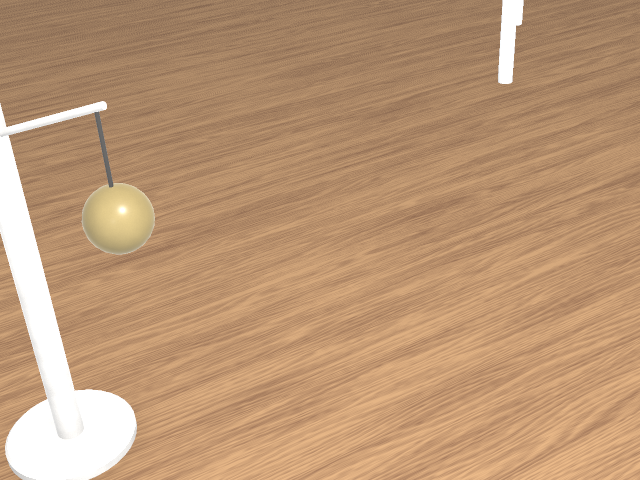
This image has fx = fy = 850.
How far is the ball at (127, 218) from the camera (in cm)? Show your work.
True size ≈ 5.5 cm
Opposite edges: (82, 218), (154, 218)
Size in pixels = 154 − 82 = 72 px
Depth = focal length × true size / size in pixels = 850 × 5.5 / 72 = 64.9 cm
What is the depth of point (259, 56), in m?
1.88
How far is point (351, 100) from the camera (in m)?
1.63
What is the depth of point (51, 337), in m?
0.79
